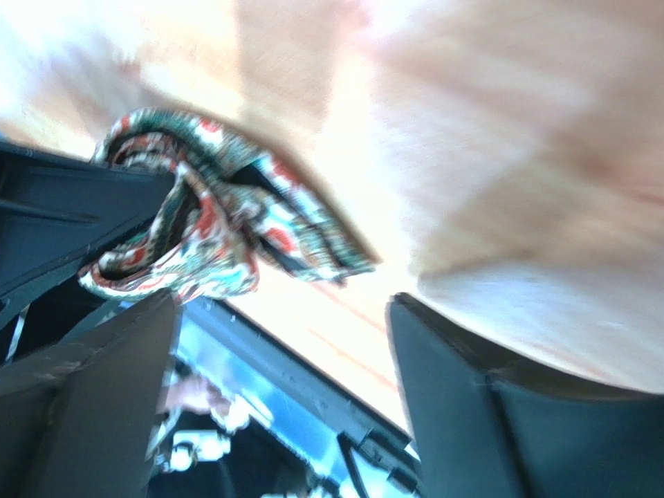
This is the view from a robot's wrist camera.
> Depth reading at the surface at (336, 411)?
0.363 meters
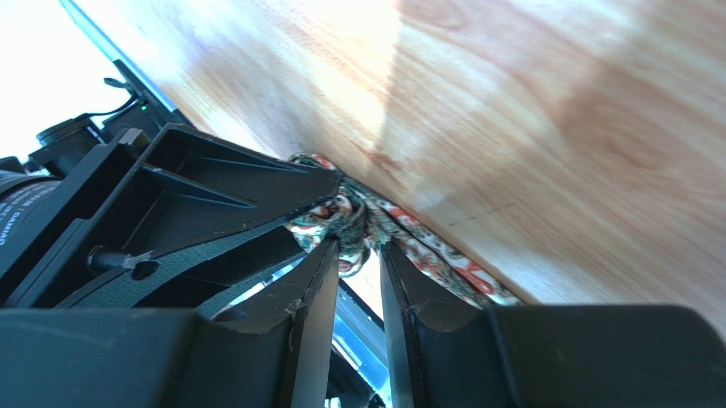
> Depth reading at the surface at (493, 61)?
0.069 meters
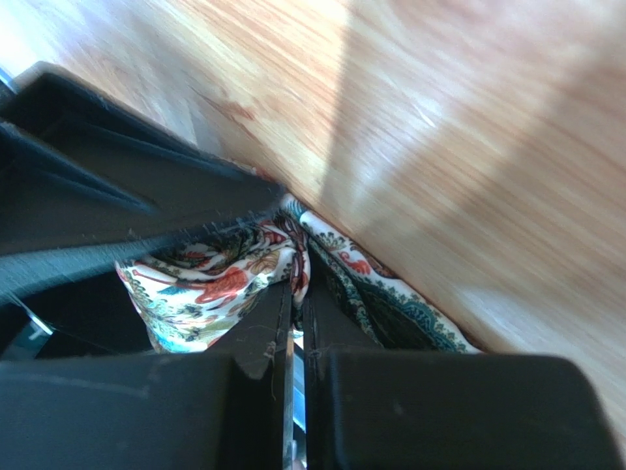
> Depth reading at the surface at (604, 303)?
0.071 meters
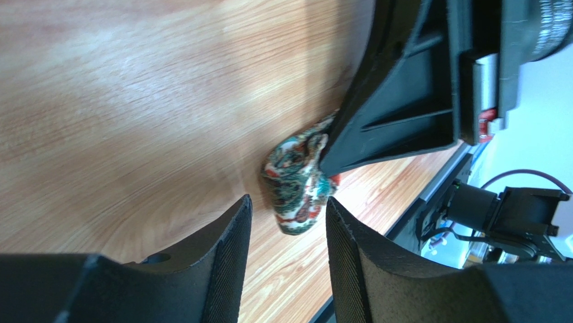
> Depth reading at the surface at (239, 115)?
0.144 meters
